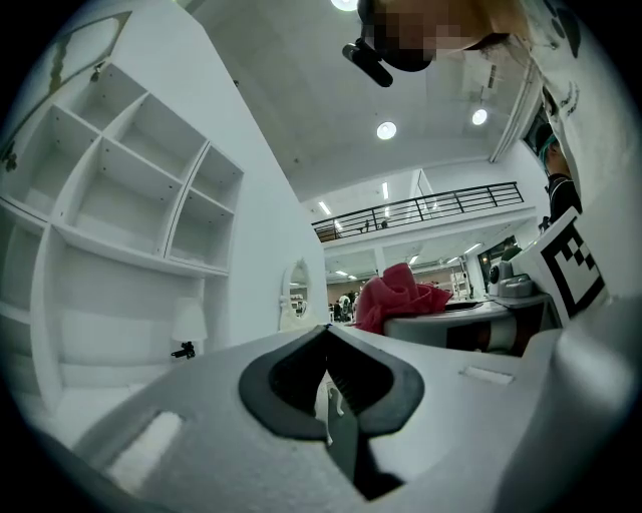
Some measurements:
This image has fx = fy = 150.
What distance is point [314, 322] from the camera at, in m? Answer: 1.658 m
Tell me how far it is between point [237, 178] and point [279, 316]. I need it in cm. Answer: 108.8 cm
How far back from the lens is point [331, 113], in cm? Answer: 315.1 cm
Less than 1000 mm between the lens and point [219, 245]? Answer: Yes
